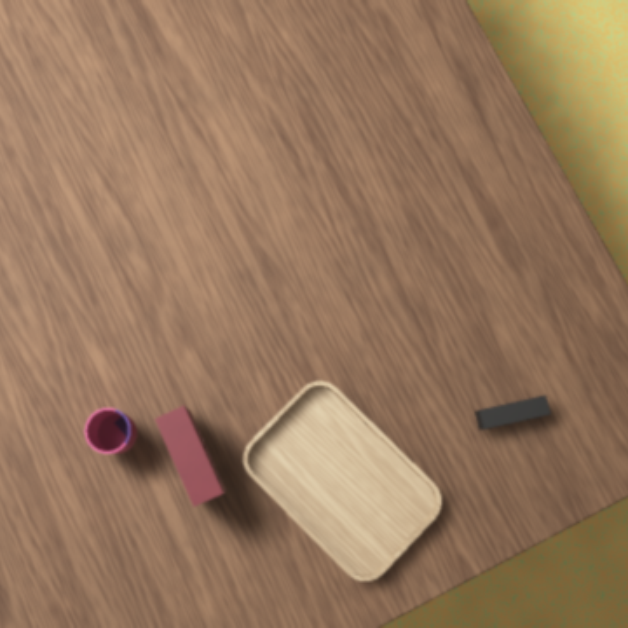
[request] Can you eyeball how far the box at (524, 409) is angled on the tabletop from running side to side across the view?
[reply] Approx. 13 deg.
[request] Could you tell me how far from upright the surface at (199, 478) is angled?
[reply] Approx. 90 deg.
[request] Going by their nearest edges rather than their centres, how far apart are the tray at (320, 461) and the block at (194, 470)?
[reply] Approx. 3.0 centimeters.
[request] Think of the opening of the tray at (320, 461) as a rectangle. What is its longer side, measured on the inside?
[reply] Approx. 19.7 centimeters.
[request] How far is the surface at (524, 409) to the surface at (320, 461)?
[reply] Approx. 23.7 centimeters.
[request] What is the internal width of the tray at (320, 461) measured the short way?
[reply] Approx. 13.0 centimeters.
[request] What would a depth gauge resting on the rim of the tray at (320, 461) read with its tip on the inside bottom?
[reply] Approx. 1.8 centimeters.
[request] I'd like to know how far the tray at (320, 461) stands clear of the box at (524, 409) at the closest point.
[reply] Approx. 8.3 centimeters.
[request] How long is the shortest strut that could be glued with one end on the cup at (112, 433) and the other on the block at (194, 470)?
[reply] Approx. 3.0 centimeters.
